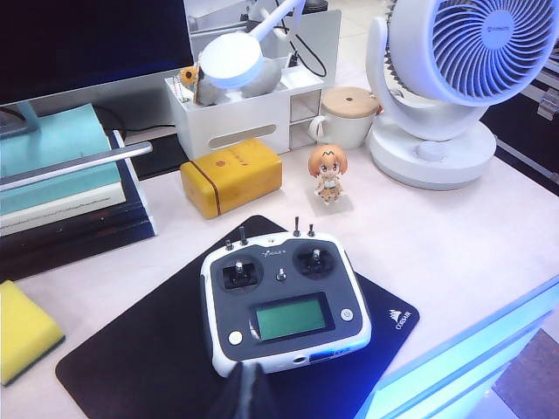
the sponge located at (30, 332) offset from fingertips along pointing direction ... 9.4 inches
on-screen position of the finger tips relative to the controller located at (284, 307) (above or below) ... below
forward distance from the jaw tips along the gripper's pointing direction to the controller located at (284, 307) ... 10.0 inches
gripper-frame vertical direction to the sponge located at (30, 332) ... down
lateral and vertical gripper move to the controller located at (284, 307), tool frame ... 0.2 inches to the right, 8.5 inches down
